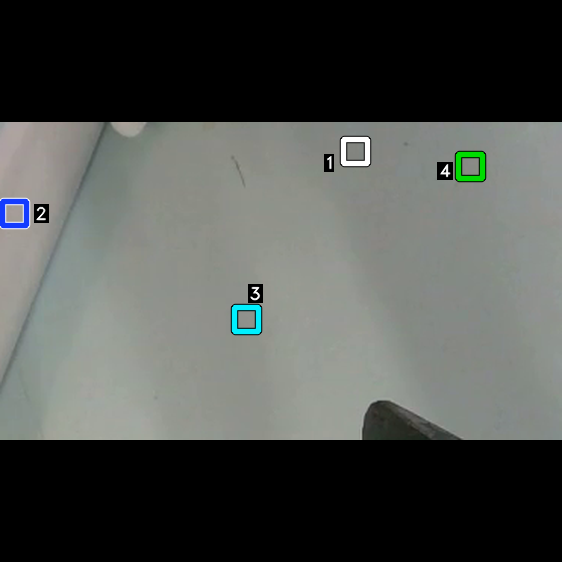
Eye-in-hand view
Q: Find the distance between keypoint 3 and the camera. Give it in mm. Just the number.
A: 393
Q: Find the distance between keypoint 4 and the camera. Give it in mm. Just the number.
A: 382
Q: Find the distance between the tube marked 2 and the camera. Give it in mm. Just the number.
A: 424
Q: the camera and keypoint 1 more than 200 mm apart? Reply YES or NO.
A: YES
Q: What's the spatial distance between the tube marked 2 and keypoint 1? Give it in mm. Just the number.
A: 225
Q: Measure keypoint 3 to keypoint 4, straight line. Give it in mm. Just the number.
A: 149
